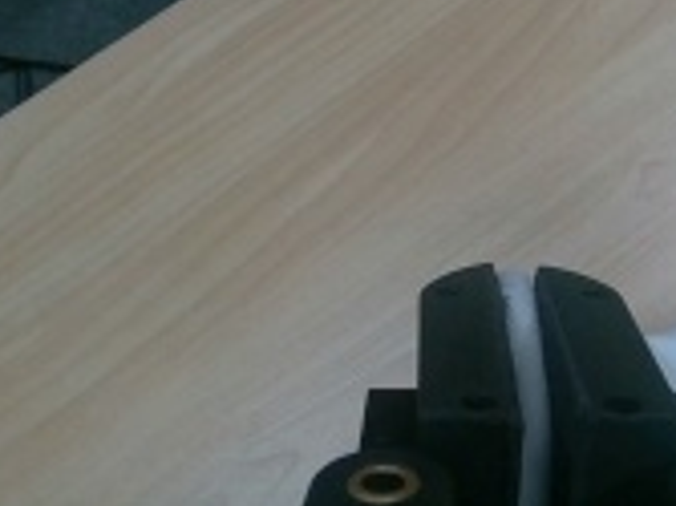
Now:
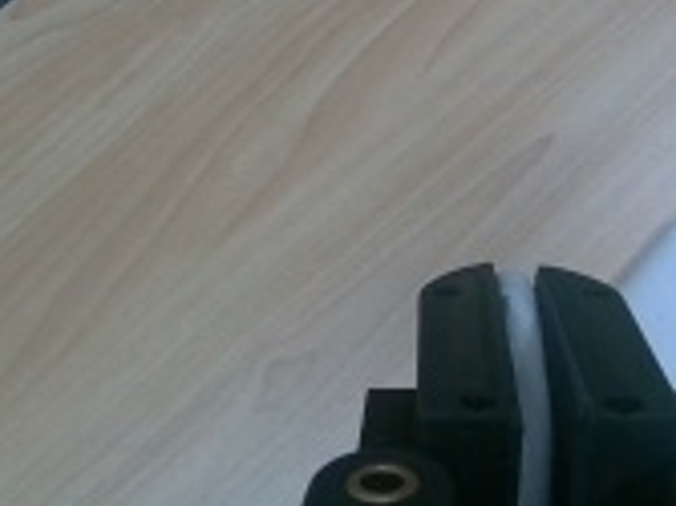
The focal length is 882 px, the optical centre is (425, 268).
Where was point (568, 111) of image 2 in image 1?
out of view
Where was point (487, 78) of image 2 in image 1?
out of view
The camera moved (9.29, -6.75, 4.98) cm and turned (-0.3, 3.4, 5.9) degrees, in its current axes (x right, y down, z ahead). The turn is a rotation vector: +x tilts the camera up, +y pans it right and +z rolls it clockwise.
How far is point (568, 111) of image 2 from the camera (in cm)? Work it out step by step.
Same point in image 1: out of view, so can't triangulate
Depth ≈ 25.9 cm
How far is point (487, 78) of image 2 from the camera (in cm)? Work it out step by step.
Same point in image 1: out of view, so can't triangulate
Depth ≈ 26.9 cm
